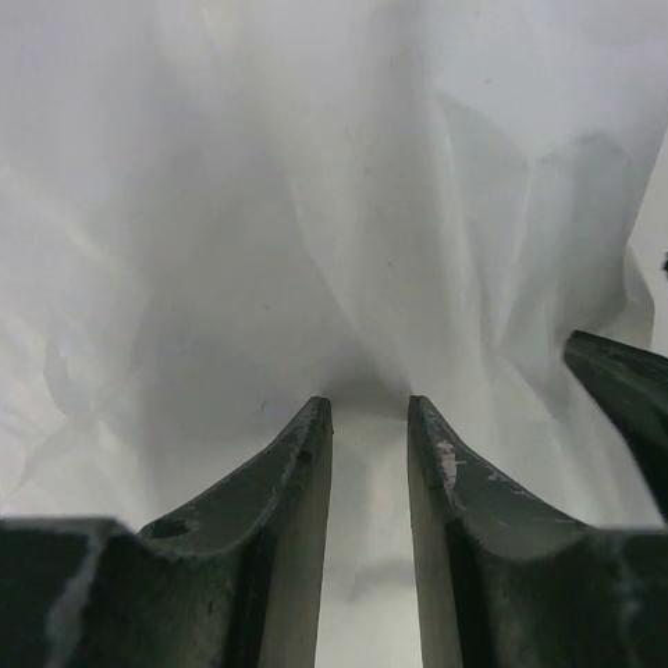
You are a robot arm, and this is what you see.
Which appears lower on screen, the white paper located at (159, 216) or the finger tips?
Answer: the finger tips
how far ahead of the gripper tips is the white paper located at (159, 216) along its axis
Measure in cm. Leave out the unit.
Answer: 3.3
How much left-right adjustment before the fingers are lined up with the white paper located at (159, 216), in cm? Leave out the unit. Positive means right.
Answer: -4.9
